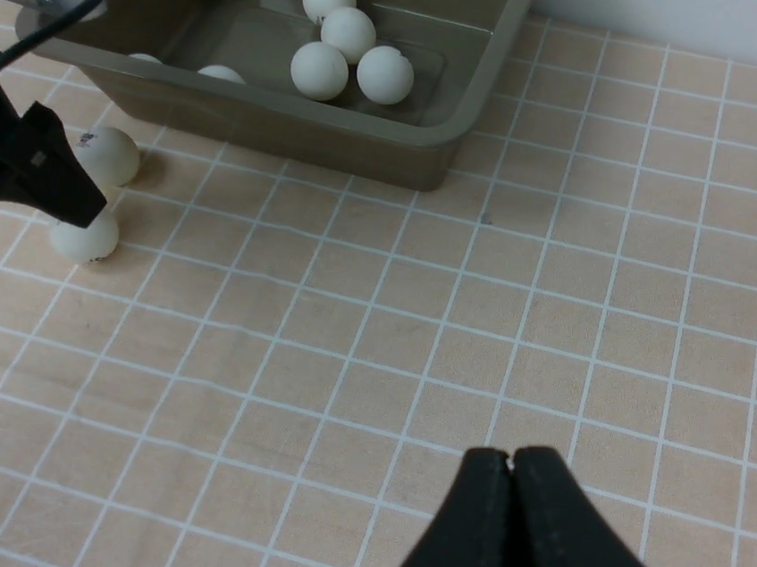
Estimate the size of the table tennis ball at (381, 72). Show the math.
True size ≈ 4.0 cm
Endpoints: (364, 55), (406, 97)
Size in the image = √((406 − 364)² + (97 − 55)²) = 59 px
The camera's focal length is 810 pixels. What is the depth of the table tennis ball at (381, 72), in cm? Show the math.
Distance = focal length × true size / size in the image = 810 × 4.0 / 59 = 54.9 cm
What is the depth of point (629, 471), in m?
0.46
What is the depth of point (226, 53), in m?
0.62
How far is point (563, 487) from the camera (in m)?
0.10
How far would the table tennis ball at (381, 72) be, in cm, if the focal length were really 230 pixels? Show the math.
Distance = focal length × true size / size in the image = 230 × 4.0 / 59 = 15.6 cm
